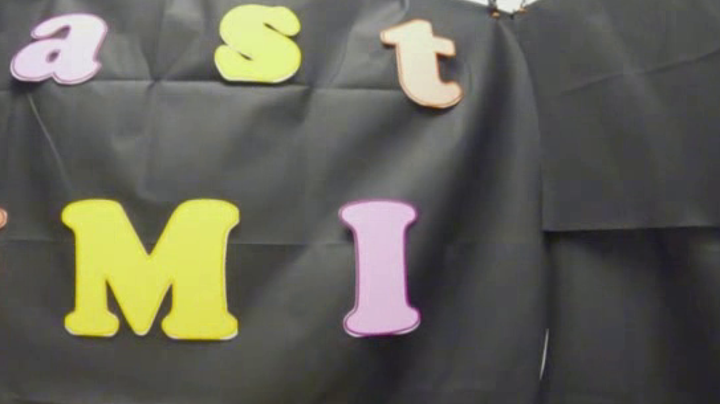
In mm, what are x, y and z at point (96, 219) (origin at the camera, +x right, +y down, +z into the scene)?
(-472, 23, 668)

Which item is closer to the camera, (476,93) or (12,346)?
(12,346)

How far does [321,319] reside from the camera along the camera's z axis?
768 millimetres

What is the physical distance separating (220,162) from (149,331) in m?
0.386

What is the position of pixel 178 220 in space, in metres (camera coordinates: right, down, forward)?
(-0.326, 0.033, 0.722)

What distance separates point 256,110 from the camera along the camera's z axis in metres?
0.824

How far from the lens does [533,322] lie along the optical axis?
90.6 centimetres

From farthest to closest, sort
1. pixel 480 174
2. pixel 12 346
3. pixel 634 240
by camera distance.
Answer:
1. pixel 480 174
2. pixel 634 240
3. pixel 12 346

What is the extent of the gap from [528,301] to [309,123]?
65.9cm

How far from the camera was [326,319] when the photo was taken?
0.771m

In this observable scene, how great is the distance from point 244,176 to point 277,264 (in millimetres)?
200

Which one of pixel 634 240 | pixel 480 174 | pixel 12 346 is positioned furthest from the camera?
pixel 480 174

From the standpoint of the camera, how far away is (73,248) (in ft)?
2.097

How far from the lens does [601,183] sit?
0.851 meters

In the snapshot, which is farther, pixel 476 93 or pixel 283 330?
pixel 476 93

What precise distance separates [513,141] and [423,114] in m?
0.244

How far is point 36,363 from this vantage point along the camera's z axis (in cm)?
55.4

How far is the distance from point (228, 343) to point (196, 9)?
0.835m

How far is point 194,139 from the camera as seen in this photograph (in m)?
0.766

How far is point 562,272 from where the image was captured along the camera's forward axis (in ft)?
3.037

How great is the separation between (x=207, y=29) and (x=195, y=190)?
0.432m

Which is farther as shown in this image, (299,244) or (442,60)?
(442,60)

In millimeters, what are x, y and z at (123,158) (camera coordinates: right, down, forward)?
(-432, -108, 710)
